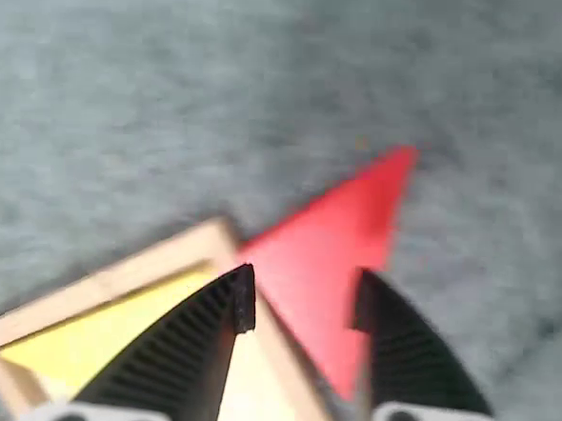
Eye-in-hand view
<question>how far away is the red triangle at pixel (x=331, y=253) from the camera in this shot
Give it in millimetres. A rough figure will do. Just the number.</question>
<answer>155</answer>
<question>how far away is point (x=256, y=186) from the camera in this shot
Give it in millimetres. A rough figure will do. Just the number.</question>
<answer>157</answer>
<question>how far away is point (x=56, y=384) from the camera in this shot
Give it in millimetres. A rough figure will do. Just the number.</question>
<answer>192</answer>
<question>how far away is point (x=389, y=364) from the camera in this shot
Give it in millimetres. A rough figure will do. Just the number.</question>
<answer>90</answer>
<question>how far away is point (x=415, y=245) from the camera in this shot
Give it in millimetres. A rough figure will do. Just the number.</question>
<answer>154</answer>
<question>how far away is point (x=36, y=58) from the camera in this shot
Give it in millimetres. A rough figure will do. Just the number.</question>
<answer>154</answer>
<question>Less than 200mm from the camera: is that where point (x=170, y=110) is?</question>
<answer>Yep</answer>
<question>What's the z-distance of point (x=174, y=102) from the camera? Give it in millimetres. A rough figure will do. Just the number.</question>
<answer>152</answer>
